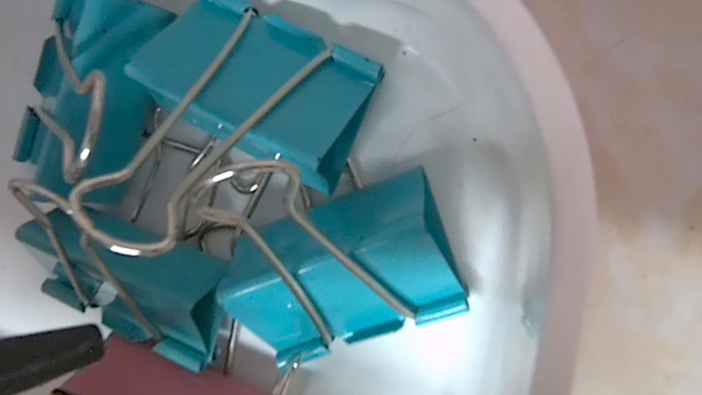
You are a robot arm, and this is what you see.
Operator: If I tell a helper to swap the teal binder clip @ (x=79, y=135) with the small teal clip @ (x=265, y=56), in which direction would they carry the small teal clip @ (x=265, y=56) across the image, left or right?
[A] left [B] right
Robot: [A]
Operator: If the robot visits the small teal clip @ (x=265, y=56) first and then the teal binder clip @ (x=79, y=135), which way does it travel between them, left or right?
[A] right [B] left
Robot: [B]
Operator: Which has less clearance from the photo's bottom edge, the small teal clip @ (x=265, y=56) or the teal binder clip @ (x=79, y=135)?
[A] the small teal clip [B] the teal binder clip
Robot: [B]
